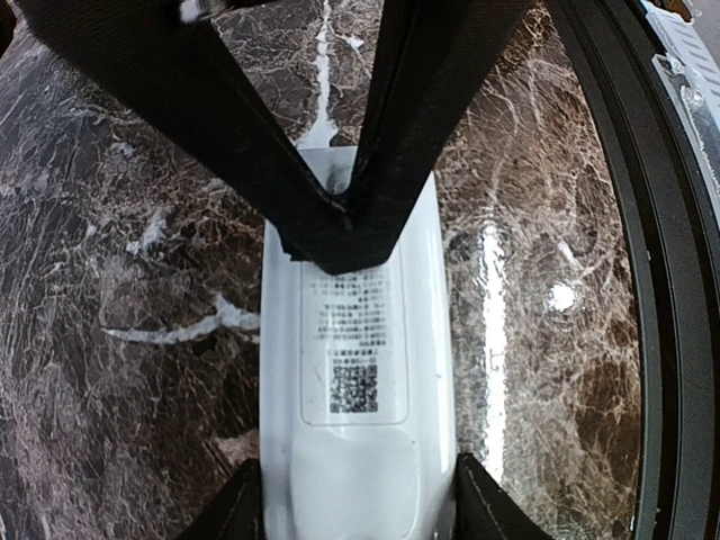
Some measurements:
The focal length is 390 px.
quick check: the surface at (449, 223) or the QR code @ (354, 388) closer to cam?
The QR code @ (354, 388).
how much farther is the surface at (61, 196) compared to the surface at (349, 241)
54 millimetres.
What's the z-distance of the printed label @ (354, 321) from the camera?
87 millimetres.
Which is at a greater distance from the camera, the surface at (152, 212) or the surface at (262, 518)?
The surface at (152, 212).
Estimate depth: the surface at (388, 441).
80 millimetres.
